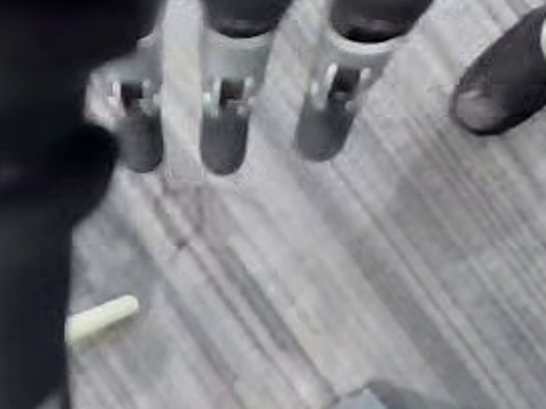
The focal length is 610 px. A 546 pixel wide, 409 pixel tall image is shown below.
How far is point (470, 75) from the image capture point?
56.2 centimetres

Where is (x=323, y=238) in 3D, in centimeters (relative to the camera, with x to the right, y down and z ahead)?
(4.9, 3.5, 63.1)

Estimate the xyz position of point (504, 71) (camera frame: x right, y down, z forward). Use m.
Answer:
(0.189, -0.109, 0.536)

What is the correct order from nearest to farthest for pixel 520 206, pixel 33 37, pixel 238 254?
pixel 33 37, pixel 520 206, pixel 238 254

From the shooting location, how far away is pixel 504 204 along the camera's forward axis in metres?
0.58

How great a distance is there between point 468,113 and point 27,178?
1.807 ft

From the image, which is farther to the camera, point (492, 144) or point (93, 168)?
point (492, 144)

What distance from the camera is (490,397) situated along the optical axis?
0.60 m

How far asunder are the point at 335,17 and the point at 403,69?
480 millimetres

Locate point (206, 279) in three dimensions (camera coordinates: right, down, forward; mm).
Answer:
(-76, 83, 675)

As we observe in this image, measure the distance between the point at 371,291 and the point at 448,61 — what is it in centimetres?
22.8

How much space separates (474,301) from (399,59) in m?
0.24

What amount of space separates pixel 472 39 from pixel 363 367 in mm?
331

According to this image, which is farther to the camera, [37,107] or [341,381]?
[341,381]

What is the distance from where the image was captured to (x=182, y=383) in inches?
27.73

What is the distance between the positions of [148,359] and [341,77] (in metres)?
0.62

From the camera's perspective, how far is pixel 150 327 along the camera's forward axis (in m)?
0.71

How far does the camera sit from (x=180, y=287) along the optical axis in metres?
0.69

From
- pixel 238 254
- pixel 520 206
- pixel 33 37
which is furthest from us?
pixel 238 254

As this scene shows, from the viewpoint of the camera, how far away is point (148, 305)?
70.2 cm

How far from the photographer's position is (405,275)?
2.009 feet

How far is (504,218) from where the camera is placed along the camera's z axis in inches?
22.88

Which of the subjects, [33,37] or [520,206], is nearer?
[33,37]
